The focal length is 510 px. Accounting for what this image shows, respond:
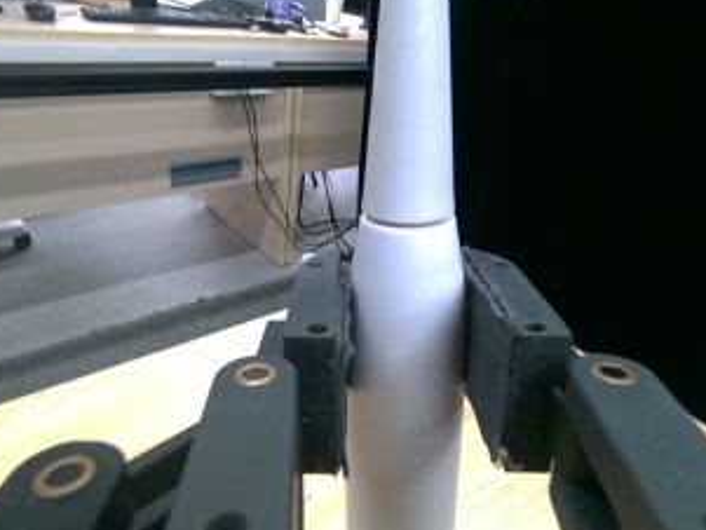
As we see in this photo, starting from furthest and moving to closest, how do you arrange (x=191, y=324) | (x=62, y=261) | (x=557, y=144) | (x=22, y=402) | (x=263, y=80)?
(x=62, y=261) → (x=191, y=324) → (x=263, y=80) → (x=557, y=144) → (x=22, y=402)

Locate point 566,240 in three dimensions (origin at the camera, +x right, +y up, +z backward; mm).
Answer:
(292, 33, -696)

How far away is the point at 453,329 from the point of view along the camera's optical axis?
0.095m

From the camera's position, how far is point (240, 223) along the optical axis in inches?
74.19

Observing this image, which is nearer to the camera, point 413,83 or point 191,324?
point 413,83

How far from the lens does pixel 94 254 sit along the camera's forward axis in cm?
167.2

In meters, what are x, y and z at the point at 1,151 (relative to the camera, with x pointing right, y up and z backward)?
(-0.767, 0.248, -1.097)

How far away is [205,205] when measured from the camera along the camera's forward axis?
2084 millimetres

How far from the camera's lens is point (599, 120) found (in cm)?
62.3

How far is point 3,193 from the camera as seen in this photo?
3.743ft

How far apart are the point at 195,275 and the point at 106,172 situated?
467 millimetres

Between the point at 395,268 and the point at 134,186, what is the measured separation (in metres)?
1.378

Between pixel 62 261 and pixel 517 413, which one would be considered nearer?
pixel 517 413

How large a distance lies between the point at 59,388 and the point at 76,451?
38.0cm

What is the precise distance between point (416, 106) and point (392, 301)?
34mm

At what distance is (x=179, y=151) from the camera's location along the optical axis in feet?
4.441

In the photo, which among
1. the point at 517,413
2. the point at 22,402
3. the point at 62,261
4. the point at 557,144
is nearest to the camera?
the point at 517,413

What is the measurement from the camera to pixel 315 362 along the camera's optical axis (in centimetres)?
7.6

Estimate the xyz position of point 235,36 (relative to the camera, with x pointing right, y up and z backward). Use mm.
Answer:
(-283, 553, -1226)

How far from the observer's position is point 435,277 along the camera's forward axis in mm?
92

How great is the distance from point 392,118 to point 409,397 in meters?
0.050

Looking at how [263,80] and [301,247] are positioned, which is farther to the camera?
[301,247]
